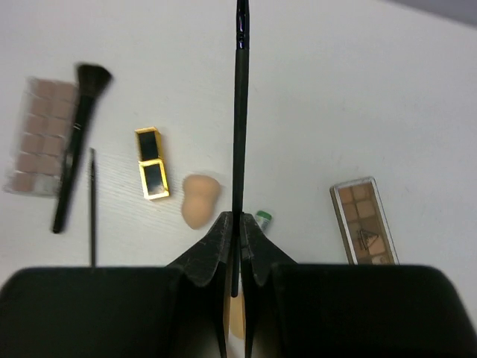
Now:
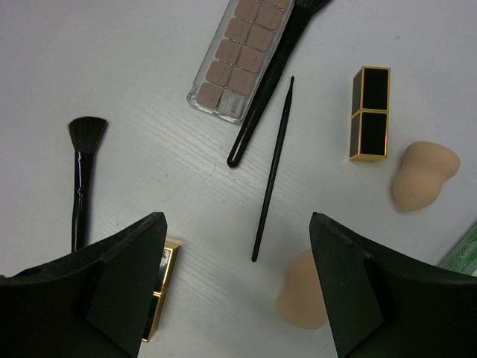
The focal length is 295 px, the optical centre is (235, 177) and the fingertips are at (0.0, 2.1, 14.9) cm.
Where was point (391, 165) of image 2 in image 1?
[180, 196]
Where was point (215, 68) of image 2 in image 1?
[24, 159]
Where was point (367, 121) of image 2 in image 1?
[147, 171]
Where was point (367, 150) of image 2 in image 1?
[152, 192]
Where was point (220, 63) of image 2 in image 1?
[28, 154]
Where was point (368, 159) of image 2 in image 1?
[159, 197]
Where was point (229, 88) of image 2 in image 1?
[39, 172]
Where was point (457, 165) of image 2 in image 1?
[215, 187]
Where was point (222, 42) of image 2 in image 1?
[25, 137]
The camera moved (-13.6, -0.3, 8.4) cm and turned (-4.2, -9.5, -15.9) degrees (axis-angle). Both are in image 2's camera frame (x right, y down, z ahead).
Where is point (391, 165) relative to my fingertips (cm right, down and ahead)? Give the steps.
Same point in image 1: (180, 196)
Lens distortion: small
Corrected for the turn = (180, 196) rotated by (4.2, 9.5, 15.9) degrees = (229, 166)
Shift in x = 229 − 391 = -162 px
Pixels from centre = 229 − 235 = -6 px
Depth = (focal length × move right − pixels from centre × move ahead) ÷ shift = (295 × (-13.6) − (-6) × 8.4) ÷ (-162) = (-4012 − (-50.4)) ÷ (-162) = -3961.6 ÷ (-162) = 24.5 cm
Right of the camera = (x − centre x) × depth ÷ focal length = (391 − 235) × 24.5 ÷ 295 = 13.0 cm
Down from the camera = (y − centre y) × depth ÷ focal length = (165 − 177) × 24.5 ÷ 295 = -1.0 cm
Offset = (right, down, depth) − fingertips = (13.0, -1.0, 24.5) − (0.0, 2.1, 14.9) = (13.0, -3.1, 9.6) cm
Is that point where the fingertips would close? no
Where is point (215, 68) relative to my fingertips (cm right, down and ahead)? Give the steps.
Same point in image 1: (24, 159)
Lens distortion: small
Corrected for the turn = (24, 159) rotated by (4.2, 9.5, 15.9) degrees = (102, 94)
Shift in x = 102 − 215 = -113 px
Pixels from centre = 102 − 235 = -133 px
Depth = (focal length × move right − pixels from centre × move ahead) ÷ shift = (295 × (-13.6) − (-133) × 8.4) ÷ (-113) = (-4012 − (-1117.2)) ÷ (-113) = -2894.8 ÷ (-113) = 25.6 cm
Right of the camera ≈ -1.8 cm
Down from the camera ≈ -9.6 cm
Offset = (right, down, depth) − fingertips = (-1.8, -9.6, 25.6) − (0.0, 2.1, 14.9) = (-1.8, -11.7, 10.7) cm
Is that point where the fingertips would close? no
